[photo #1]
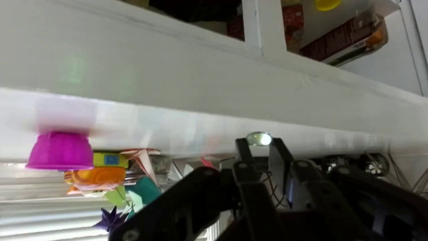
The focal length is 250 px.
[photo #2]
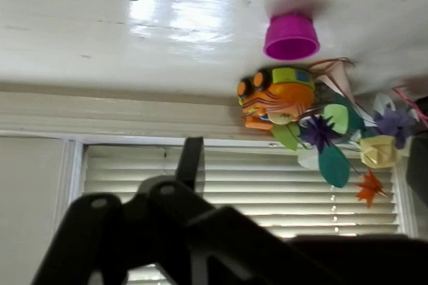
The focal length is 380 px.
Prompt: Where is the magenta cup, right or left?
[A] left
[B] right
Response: B

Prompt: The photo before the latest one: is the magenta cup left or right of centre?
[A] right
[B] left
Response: B

